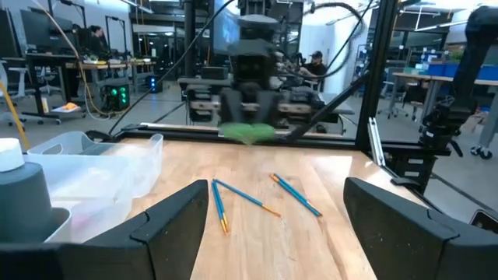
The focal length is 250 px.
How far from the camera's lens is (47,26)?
3620 mm

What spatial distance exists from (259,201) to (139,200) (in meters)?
0.21

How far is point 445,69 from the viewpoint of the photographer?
3498mm

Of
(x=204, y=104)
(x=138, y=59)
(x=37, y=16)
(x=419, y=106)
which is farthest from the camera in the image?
(x=138, y=59)

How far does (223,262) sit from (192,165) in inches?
12.26

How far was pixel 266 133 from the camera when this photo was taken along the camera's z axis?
326 mm

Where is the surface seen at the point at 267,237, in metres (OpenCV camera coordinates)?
(0.025, 0.140, 0.370)

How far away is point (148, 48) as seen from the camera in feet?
17.40

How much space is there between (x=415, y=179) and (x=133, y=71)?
565.0cm

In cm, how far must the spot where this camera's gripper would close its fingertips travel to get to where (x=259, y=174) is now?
46.6

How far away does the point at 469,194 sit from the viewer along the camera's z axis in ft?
7.62

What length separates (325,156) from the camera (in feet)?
2.33

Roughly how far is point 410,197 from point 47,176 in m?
0.67

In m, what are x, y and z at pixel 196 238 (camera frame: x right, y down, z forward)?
(-0.020, 0.034, 0.090)

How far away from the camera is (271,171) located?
595 mm

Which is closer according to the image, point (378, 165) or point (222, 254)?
point (222, 254)

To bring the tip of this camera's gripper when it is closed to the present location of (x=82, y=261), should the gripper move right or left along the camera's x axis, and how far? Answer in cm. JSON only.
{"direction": "left", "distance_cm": 3.7}

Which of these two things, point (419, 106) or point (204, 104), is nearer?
point (204, 104)

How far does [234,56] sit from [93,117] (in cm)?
457.8

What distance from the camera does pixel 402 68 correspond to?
4838 millimetres

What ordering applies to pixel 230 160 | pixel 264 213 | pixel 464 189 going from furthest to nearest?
pixel 464 189 → pixel 230 160 → pixel 264 213

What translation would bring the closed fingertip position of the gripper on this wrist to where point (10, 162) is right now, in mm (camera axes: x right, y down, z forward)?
(-215, -2, 103)

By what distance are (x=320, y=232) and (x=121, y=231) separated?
1.228ft

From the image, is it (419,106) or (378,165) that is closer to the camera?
(378,165)

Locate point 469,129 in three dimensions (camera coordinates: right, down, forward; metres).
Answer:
(3.305, -0.210, 3.768)

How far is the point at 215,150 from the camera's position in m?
0.70

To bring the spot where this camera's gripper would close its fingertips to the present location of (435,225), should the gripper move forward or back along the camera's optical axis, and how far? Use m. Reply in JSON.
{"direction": "back", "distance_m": 0.046}
